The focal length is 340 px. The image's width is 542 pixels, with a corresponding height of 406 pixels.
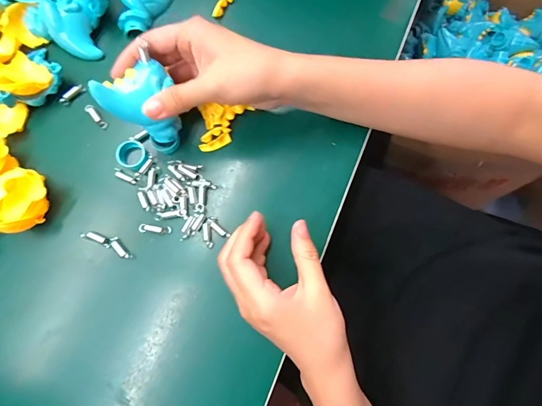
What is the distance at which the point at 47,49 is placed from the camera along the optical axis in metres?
0.344

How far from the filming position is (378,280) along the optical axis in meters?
0.384

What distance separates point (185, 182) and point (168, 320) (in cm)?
12.4

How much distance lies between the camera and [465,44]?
62.4cm

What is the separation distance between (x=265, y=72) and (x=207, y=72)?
4.4 centimetres

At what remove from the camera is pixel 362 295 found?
377 millimetres

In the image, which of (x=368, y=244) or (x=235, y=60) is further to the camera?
(x=368, y=244)

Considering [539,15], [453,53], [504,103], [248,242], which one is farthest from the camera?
[539,15]

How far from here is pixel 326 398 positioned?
0.856ft

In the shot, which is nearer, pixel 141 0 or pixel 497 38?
pixel 141 0

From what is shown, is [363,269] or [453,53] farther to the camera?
[453,53]

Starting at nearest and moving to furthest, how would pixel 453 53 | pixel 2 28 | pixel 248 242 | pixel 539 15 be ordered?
pixel 248 242, pixel 2 28, pixel 453 53, pixel 539 15

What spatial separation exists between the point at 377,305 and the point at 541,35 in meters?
0.772

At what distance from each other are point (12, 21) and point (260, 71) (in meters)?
0.271

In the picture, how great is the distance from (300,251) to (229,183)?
0.104m

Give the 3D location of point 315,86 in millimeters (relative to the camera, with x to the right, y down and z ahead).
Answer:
(35, -91, 265)

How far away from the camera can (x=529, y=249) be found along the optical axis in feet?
1.343

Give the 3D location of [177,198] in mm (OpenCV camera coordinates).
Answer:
(-86, -4, 311)

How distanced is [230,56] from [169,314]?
221 millimetres

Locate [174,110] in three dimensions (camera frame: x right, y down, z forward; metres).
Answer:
(-0.075, -0.071, 0.262)

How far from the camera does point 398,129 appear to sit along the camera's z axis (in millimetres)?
311

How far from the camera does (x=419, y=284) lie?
372 millimetres

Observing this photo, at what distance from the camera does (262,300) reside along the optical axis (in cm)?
23.9
